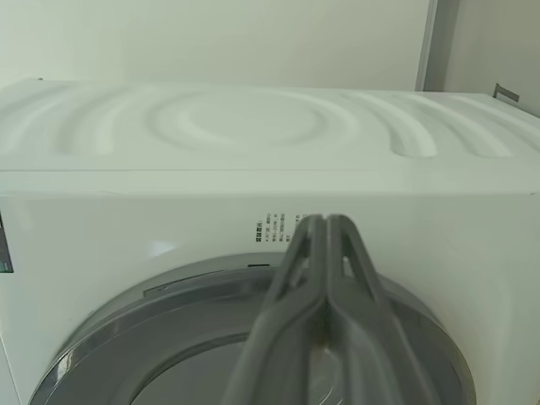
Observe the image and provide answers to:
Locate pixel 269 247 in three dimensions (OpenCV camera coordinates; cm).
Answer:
(0.0, 4.2, 41.4)

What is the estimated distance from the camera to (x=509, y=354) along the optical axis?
465 millimetres

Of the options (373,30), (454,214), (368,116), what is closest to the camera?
(454,214)

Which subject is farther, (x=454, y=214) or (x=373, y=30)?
(x=373, y=30)

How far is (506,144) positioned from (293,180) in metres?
0.271

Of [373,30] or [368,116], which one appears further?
[373,30]

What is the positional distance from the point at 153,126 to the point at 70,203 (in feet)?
0.585

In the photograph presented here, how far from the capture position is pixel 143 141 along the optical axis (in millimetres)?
504

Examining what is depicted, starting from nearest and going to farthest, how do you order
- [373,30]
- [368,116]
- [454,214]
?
1. [454,214]
2. [368,116]
3. [373,30]

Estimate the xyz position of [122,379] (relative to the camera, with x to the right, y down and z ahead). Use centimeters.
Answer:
(-14.7, 17.7, 45.9)

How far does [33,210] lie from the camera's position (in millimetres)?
399

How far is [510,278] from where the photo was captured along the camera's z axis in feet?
1.412

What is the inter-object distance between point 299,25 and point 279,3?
56 mm

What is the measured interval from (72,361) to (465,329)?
0.382m

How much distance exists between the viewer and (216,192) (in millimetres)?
400

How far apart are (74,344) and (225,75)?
659 mm

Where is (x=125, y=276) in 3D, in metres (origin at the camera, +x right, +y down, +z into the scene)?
(-0.133, 0.069, 0.430)

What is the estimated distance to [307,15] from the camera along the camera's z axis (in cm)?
90.8

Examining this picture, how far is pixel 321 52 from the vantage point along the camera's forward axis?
93.5cm

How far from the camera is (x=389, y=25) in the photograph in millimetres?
914

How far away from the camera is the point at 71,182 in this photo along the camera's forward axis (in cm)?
40.6

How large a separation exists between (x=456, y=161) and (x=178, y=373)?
0.365m
